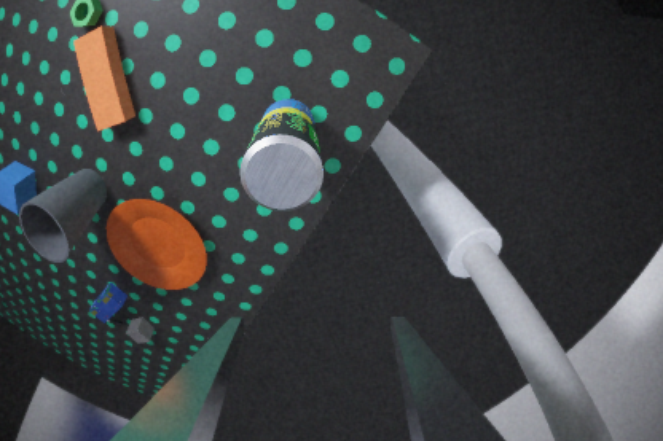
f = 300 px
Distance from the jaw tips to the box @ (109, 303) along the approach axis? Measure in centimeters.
Around 20.3 cm forward.
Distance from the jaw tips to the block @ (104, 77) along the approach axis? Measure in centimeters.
Around 15.8 cm forward.
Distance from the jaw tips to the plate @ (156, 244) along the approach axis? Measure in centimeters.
Around 21.9 cm forward.
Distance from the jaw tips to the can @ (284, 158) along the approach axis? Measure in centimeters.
Around 8.2 cm forward.
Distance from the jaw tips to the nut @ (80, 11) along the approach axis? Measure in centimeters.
Around 15.6 cm forward.
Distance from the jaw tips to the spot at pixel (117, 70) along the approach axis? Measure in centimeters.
Around 17.0 cm forward.
